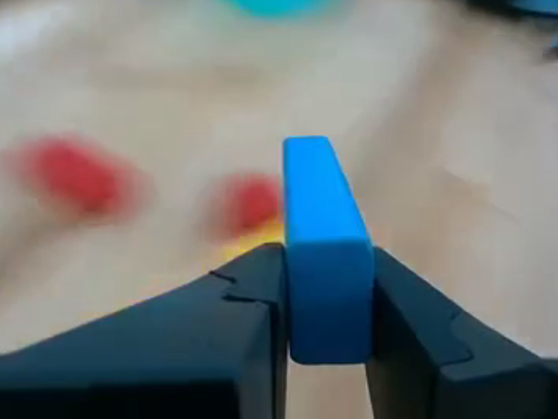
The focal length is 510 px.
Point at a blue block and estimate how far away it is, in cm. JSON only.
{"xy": [330, 249], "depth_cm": 8.5}
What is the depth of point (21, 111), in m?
0.333
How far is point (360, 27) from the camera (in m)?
0.489
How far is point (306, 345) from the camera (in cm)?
8.7
